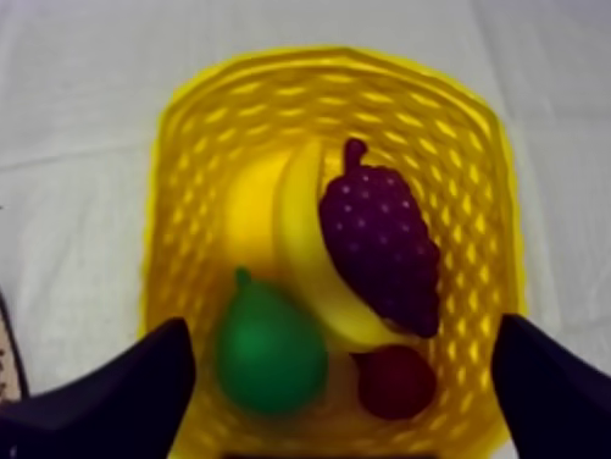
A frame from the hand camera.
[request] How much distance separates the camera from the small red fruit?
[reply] 25.8cm
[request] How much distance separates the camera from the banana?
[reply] 27.7cm
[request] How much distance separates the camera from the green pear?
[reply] 23.4cm
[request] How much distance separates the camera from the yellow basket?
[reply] 24.6cm
